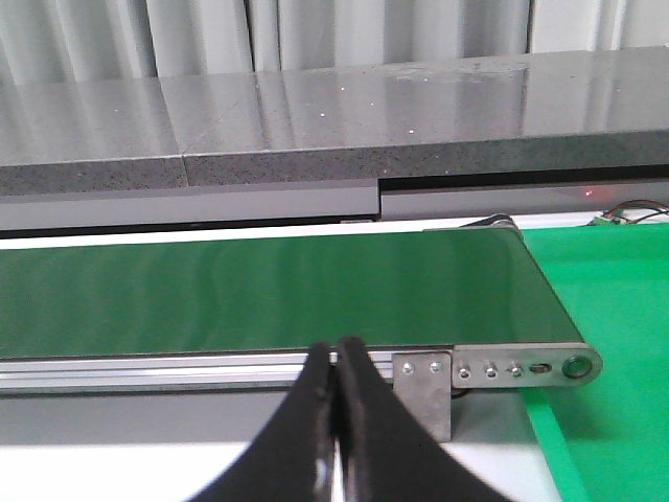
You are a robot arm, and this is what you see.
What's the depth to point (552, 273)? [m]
0.473 meters
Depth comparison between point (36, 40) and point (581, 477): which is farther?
point (36, 40)
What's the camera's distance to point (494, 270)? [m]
0.361 meters
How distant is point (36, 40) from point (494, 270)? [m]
1.227 meters
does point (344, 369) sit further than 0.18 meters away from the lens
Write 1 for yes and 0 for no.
0
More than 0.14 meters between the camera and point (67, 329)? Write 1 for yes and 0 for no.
1
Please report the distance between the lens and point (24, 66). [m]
1.188 meters
